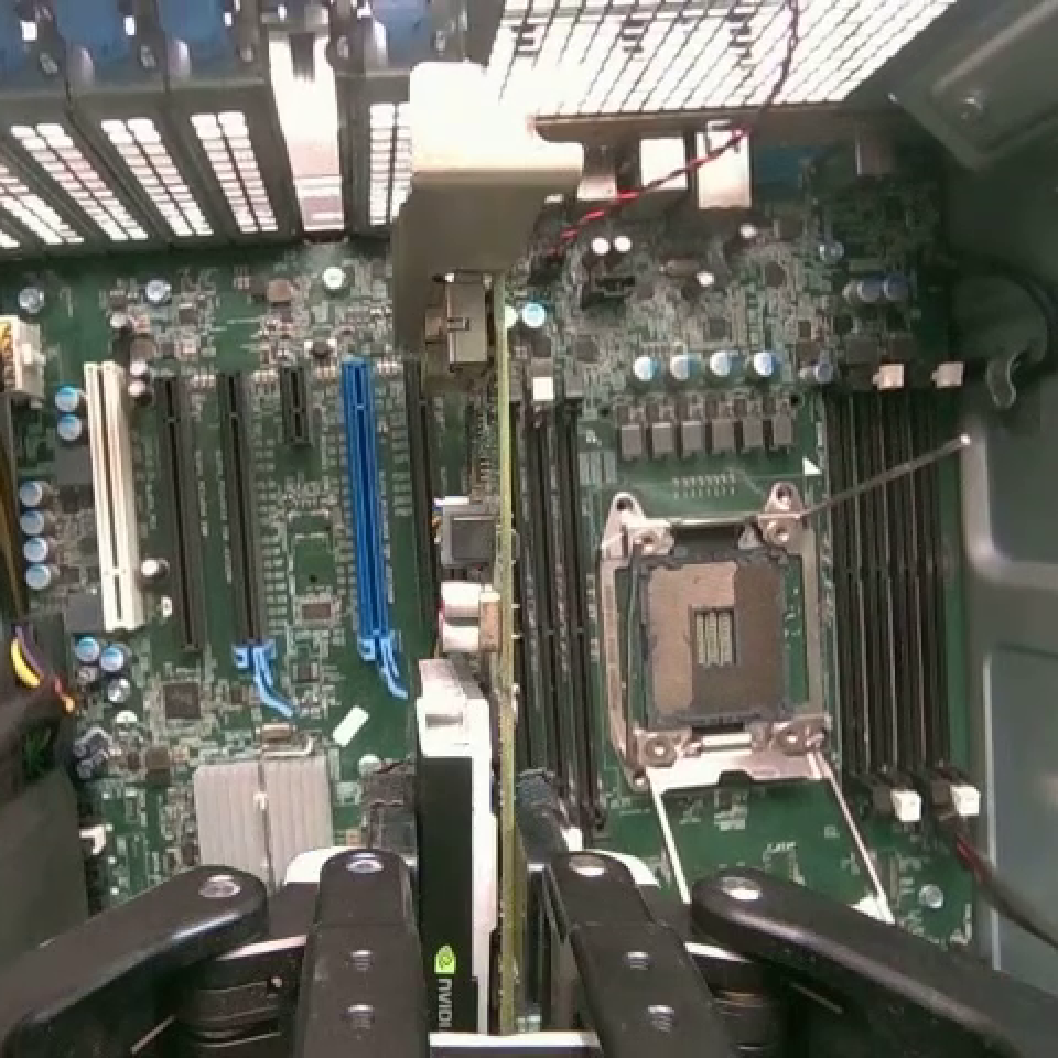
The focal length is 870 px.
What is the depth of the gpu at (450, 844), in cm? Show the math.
Real size: about 1.1 cm
Opposite edges: (420, 845), (497, 844)
Apparent size = sqrt((497 - 420)^2 + (845 - 844)^2) = 77 px
Depth = focal length * real size / apparent size = 870 * 1.1 / 77 = 12.4 cm
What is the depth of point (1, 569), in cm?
28.0
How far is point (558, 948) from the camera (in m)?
0.094
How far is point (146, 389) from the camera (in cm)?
27.9
